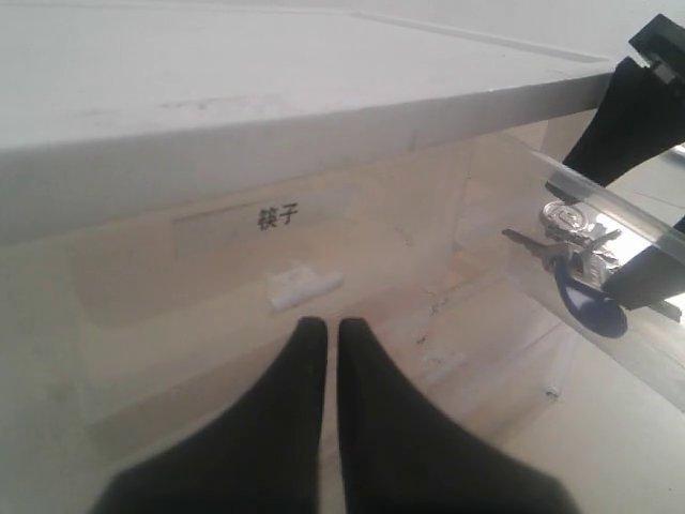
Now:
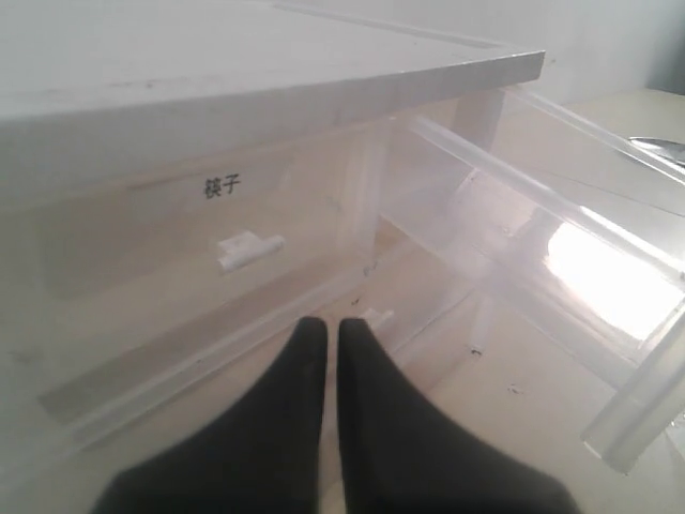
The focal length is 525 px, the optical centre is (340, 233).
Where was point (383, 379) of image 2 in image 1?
on the gripper
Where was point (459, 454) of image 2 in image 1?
on the gripper
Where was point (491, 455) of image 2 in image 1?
on the gripper
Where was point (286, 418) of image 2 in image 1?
on the gripper
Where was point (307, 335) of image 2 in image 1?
on the gripper
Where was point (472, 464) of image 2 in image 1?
on the gripper
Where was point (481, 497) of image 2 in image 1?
on the gripper
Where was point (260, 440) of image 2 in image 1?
on the gripper
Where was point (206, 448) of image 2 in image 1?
on the gripper
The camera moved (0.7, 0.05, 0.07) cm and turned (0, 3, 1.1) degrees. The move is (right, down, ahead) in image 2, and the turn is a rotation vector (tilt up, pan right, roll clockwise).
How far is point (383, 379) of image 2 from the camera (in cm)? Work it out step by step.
Match in image 1: it moves with the camera, so can't triangulate
Estimated depth ~ 8.6 cm
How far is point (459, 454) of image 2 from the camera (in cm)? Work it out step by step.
Match in image 1: it moves with the camera, so can't triangulate
Estimated depth ~ 6.2 cm
